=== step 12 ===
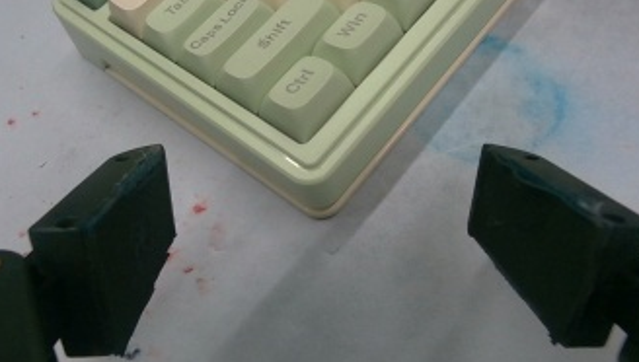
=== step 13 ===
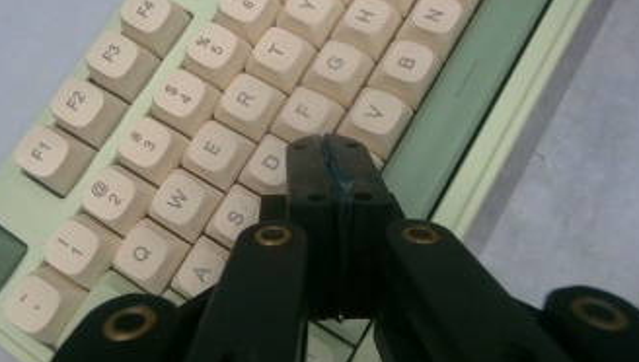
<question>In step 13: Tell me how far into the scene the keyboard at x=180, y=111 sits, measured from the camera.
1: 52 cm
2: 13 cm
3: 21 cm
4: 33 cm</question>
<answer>2</answer>
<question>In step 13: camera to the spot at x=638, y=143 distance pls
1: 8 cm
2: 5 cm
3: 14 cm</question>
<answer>3</answer>
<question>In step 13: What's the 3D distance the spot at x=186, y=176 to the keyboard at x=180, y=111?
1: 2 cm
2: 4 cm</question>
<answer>1</answer>
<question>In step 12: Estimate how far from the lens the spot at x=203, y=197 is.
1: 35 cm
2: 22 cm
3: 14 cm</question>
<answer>3</answer>
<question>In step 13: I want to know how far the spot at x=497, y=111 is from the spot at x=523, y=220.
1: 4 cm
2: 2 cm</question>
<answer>1</answer>
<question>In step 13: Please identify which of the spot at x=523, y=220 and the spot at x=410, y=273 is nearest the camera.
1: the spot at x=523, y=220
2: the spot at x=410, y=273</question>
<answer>2</answer>
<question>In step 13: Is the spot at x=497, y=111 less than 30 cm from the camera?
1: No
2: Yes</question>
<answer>2</answer>
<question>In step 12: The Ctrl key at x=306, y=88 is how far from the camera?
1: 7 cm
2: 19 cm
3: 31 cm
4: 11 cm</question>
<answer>4</answer>
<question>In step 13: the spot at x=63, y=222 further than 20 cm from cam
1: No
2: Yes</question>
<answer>1</answer>
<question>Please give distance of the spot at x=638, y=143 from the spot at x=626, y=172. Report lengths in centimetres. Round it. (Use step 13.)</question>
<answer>1 cm</answer>
